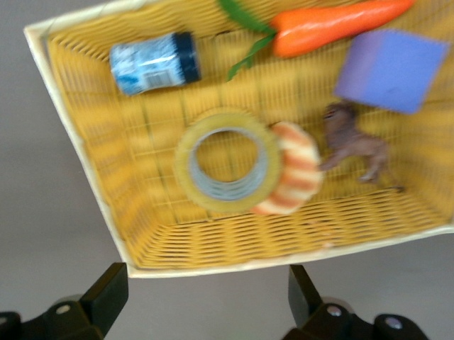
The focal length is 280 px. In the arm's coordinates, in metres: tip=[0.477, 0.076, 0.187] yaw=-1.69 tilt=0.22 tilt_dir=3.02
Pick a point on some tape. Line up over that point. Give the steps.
Tape: at (227, 161)
Spot straight below the gripper: (218, 169)
Error right in the picture: about 0.011 m
Error up in the picture: about 0.009 m
Picture right, in the arm's axes = (cos(yaw), sin(yaw)) = (cos(-1.69), sin(-1.69)) = (-0.119, -0.993)
Picture up, in the arm's axes = (-sin(yaw), cos(yaw)) = (0.993, -0.119)
Move = error right * picture right + error up * picture up = 0.011 * (-0.119, -0.993) + 0.009 * (0.993, -0.119) = (0.008, -0.012) m
Goal = tip + move = (0.477, 0.076) + (0.008, -0.012) = (0.485, 0.064) m
Length of the move = sqrt(0.008^2 + (-0.012)^2) = 0.014 m
Lined up before moving (within 0.02 m)? 0.014 < 0.02, so yes
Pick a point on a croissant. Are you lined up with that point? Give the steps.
Croissant: at (294, 178)
Spot straight below the gripper: (218, 169)
Error right in the picture: about 0.085 m
Error up in the picture: about 0.001 m
Picture right, in the arm's axes = (cos(yaw), sin(yaw)) = (cos(-1.69), sin(-1.69)) = (-0.119, -0.993)
Picture up, in the arm's axes = (-sin(yaw), cos(yaw)) = (0.993, -0.119)
Move = error right * picture right + error up * picture up = 0.085 * (-0.119, -0.993) + 0.001 * (0.993, -0.119) = (-0.009, -0.085) m
Goal = tip + move = (0.477, 0.076) + (-0.009, -0.085) = (0.468, -0.009) m
Length of the move = sqrt((-0.009)^2 + (-0.085)^2) = 0.085 m
Lined up (within 0.02 m)? 0.085 >= 0.02, so no
